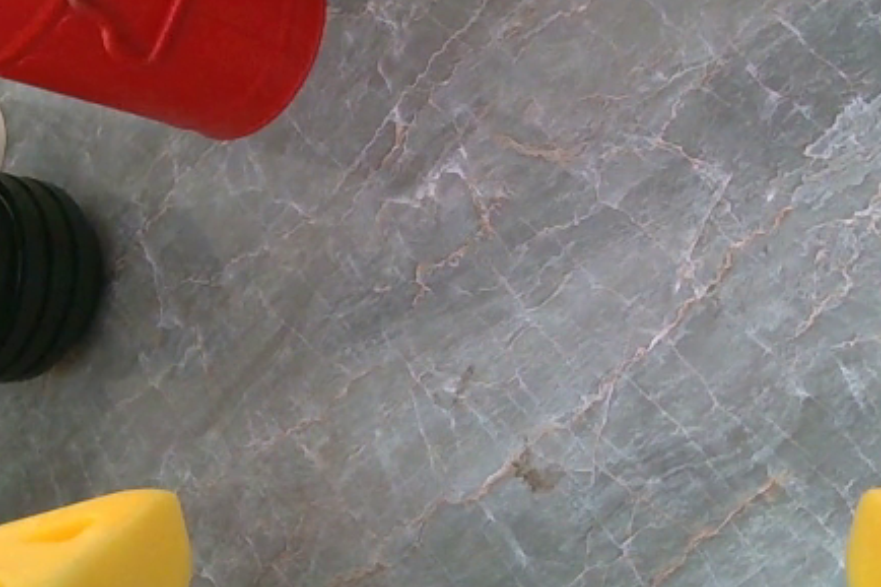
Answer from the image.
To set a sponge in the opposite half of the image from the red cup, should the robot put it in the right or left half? right
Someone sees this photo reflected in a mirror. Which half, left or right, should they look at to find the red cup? right
